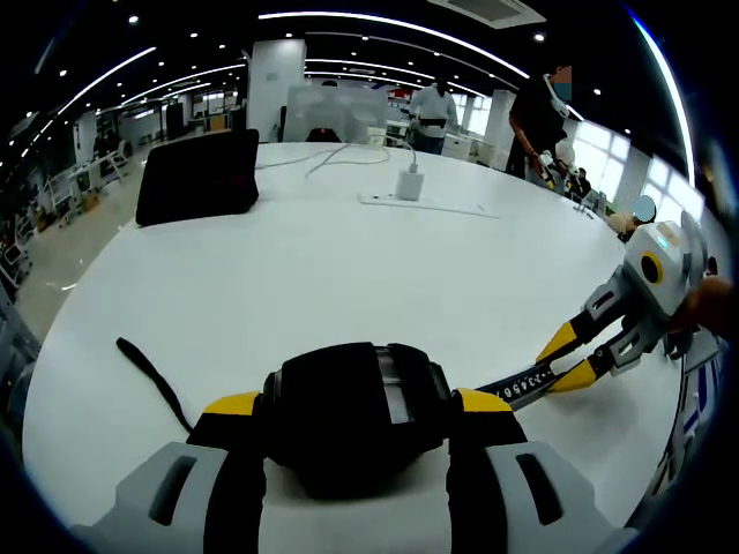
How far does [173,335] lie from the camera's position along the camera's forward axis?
0.560 ft

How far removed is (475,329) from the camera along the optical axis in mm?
217

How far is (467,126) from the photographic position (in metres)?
5.01

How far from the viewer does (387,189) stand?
0.47m

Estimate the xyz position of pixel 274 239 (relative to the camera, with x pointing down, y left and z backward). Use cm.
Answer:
(-5.5, 11.3, -29.3)

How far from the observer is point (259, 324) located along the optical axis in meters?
0.20

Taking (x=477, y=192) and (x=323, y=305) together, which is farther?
(x=477, y=192)

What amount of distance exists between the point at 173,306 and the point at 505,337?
337 mm

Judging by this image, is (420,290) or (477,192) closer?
(420,290)

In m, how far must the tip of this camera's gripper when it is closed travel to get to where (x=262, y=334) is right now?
0.12

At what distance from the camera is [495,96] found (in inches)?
161.30

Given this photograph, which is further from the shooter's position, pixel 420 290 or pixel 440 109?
pixel 440 109

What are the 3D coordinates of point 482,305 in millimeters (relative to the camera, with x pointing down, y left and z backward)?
(25, -129, -245)

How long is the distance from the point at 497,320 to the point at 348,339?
0.517ft

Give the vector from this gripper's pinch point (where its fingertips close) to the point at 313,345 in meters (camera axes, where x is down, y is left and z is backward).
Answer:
(-0.008, 0.044, -0.073)

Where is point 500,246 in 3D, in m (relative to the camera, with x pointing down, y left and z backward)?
(-0.060, -0.228, -0.359)

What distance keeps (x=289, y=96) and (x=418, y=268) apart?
1.02m

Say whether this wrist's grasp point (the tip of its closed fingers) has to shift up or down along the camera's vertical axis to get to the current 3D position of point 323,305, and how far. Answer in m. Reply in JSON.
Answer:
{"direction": "up", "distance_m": 0.038}

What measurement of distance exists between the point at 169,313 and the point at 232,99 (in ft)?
18.01

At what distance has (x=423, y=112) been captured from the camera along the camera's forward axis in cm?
229.0

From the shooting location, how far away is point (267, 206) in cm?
36.5

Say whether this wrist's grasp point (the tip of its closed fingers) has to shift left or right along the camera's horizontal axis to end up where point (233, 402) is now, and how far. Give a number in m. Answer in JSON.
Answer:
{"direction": "left", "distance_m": 0.059}

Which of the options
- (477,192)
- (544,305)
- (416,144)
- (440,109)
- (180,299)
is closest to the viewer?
(180,299)

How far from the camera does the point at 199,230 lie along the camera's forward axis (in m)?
0.30

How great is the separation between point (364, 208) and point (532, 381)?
33.9cm

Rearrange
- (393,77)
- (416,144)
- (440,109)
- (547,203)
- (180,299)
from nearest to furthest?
1. (180,299)
2. (547,203)
3. (440,109)
4. (416,144)
5. (393,77)

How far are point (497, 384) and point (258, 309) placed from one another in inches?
8.22
